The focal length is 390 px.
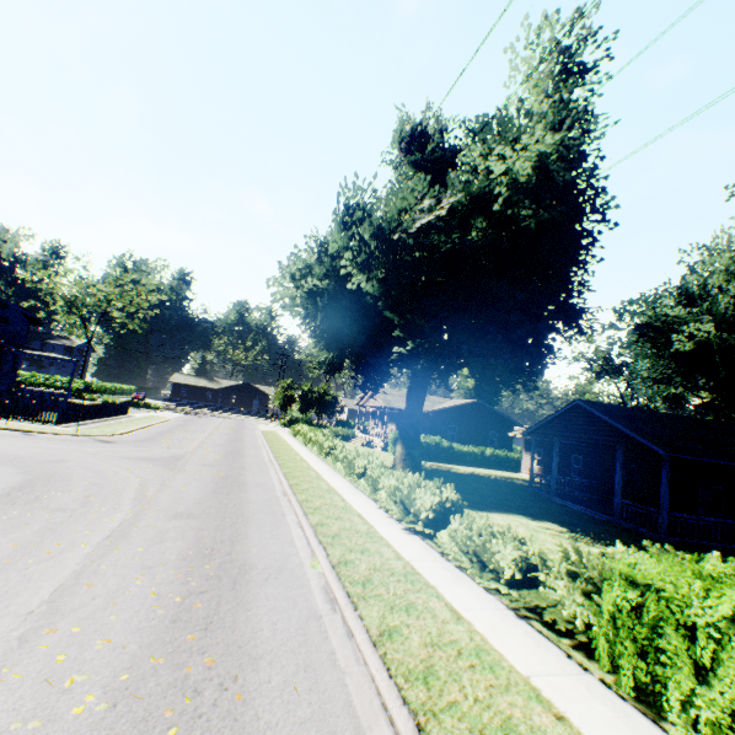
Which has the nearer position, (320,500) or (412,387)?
(320,500)

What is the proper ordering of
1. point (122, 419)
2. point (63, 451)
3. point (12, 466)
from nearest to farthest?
point (12, 466) → point (63, 451) → point (122, 419)

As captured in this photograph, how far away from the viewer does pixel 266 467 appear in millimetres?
19738

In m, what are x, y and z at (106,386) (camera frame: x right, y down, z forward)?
(-45.95, 3.34, 68.17)

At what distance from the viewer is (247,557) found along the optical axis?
27.1 ft

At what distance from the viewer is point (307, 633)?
5858 millimetres

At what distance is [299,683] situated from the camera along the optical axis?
477 cm

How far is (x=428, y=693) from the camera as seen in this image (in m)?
4.81

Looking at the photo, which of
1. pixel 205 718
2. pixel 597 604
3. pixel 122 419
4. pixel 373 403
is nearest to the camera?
pixel 205 718

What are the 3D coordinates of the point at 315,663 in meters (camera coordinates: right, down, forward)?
(-0.69, 3.87, 5.22)

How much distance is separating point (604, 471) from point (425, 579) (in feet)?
77.2

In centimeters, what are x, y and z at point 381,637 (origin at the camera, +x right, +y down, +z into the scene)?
(20, 396, 586)

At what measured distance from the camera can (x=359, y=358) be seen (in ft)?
85.3

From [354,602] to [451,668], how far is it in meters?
1.94

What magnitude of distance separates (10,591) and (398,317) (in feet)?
62.3

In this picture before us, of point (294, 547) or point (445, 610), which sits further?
point (294, 547)

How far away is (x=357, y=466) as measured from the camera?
61.5ft

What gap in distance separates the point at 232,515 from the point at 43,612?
576cm

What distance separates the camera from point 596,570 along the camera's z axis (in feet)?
22.8

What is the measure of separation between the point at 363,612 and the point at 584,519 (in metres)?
16.2

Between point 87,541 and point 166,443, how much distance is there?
53.4 ft

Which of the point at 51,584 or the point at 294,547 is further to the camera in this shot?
the point at 294,547

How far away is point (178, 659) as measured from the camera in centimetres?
484
